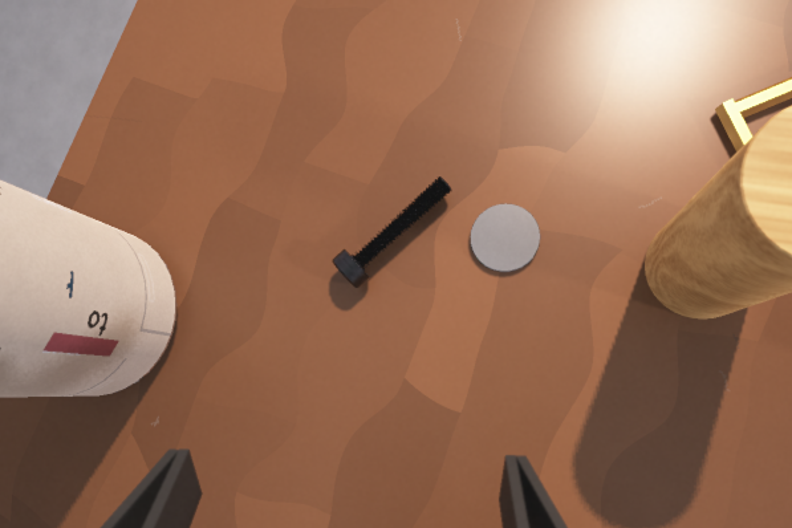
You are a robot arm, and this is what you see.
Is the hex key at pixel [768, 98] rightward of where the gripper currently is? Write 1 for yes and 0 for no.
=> 1
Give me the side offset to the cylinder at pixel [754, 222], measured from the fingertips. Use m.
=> 0.067 m right
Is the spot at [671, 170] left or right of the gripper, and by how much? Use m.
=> 0.083 m right
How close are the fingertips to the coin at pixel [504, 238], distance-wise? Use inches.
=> 3.8 in
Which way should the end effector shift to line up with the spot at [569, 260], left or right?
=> right
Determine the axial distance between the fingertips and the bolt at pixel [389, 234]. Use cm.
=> 9.1 cm
